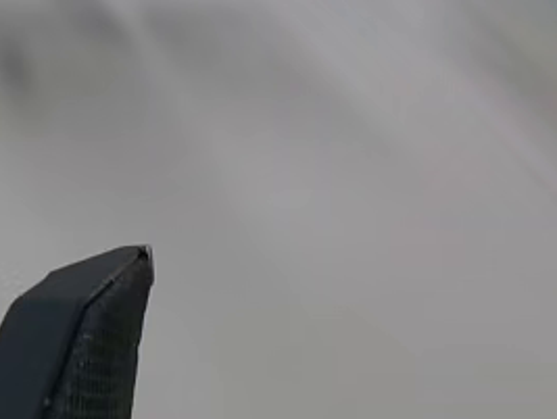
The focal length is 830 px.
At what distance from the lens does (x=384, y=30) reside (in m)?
0.393

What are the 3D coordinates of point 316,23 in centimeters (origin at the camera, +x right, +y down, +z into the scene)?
(1.7, -8.7, 38.3)

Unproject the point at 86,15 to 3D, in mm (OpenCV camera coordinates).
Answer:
(-81, -82, 347)

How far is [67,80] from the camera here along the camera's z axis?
0.312 metres

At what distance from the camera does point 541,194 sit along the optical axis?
326 mm

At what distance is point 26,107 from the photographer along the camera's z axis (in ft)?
0.972

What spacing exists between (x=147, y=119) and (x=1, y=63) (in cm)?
6.1

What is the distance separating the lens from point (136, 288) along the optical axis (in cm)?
9.4

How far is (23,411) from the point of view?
0.066 meters

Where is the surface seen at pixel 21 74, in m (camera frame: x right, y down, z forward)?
(-0.097, -0.051, 0.310)

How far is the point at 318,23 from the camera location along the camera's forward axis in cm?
38.3

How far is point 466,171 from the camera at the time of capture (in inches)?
12.84

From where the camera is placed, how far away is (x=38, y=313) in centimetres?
7.8
